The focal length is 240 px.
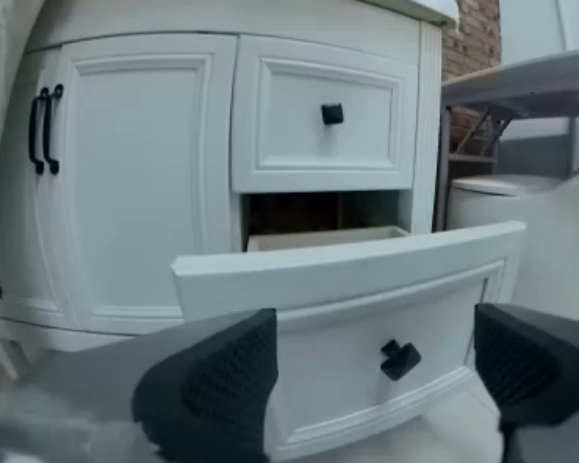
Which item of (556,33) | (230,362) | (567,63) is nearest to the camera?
(230,362)

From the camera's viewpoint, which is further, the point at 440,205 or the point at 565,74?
the point at 440,205

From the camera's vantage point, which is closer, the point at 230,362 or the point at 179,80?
the point at 230,362

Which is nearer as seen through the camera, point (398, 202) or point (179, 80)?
point (179, 80)

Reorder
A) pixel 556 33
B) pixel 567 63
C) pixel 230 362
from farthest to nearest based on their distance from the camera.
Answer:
pixel 556 33 → pixel 567 63 → pixel 230 362

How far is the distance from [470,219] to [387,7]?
566mm

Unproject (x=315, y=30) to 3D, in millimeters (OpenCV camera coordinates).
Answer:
(17, -282, 264)

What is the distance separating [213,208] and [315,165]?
0.152 m

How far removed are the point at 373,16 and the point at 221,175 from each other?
13.14 inches

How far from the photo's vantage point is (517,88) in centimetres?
33.3

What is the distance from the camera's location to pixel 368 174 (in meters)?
0.331

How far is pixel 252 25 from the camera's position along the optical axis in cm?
26.0

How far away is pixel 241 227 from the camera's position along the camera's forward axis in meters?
0.368

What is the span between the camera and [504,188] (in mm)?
405

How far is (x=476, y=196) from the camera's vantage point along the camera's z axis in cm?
48.8

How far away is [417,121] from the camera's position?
0.314m

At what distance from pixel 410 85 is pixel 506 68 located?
31.3 cm

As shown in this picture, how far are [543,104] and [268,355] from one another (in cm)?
87.0

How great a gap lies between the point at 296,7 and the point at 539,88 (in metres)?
0.588

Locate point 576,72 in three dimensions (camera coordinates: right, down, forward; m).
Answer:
(0.541, -0.297, 0.165)

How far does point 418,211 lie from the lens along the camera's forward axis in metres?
0.362

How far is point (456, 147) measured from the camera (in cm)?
77.2

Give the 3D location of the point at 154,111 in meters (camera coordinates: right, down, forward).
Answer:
(-0.189, -0.147, 0.290)
